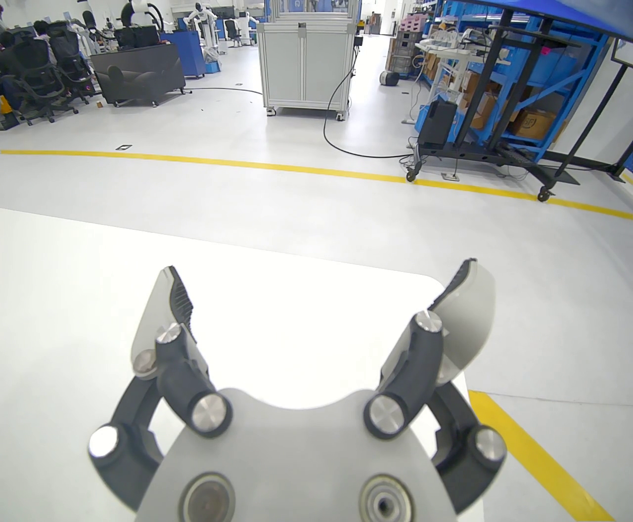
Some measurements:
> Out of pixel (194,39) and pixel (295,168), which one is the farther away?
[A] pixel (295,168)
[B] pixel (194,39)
B
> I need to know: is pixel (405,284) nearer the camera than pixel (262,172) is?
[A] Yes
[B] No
A
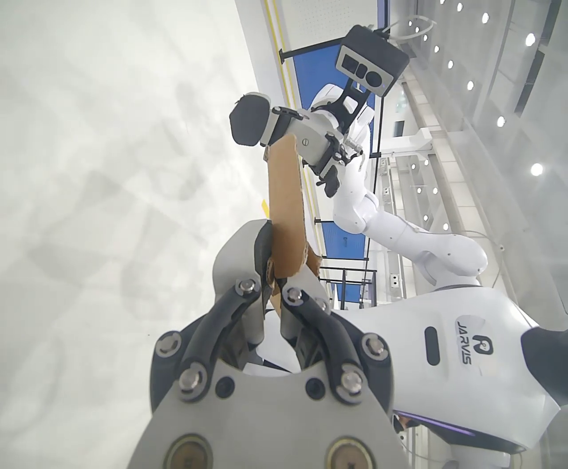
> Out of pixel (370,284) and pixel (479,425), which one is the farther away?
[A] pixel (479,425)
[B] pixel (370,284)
B
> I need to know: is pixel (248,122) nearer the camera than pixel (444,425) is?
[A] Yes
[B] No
A
